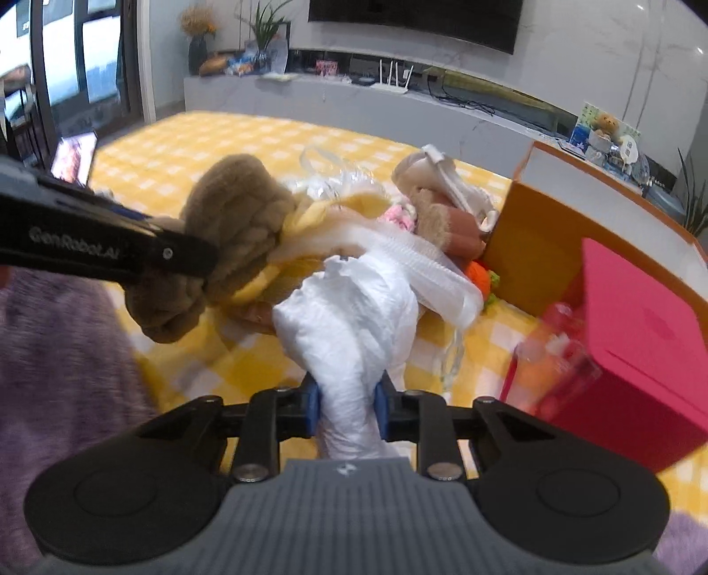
Of the white bag at x=354, y=310 and the spot at pixel x=214, y=120, the lower depth value goes to the white bag at x=354, y=310.
The real-world distance between the spot at pixel x=126, y=381 and the white bag at x=354, y=310 is approximately 15.7 cm.
From where the picture was taken, the spot at pixel x=126, y=381 is about 17.0 cm away.
Between the spot at pixel x=543, y=275 and the spot at pixel x=265, y=59, the more distant from the lens is the spot at pixel x=265, y=59.
The scene depth at the spot at pixel x=256, y=88 is 175.1 cm.
The spot at pixel x=495, y=417 appears at a camera distance of 8.0 cm.
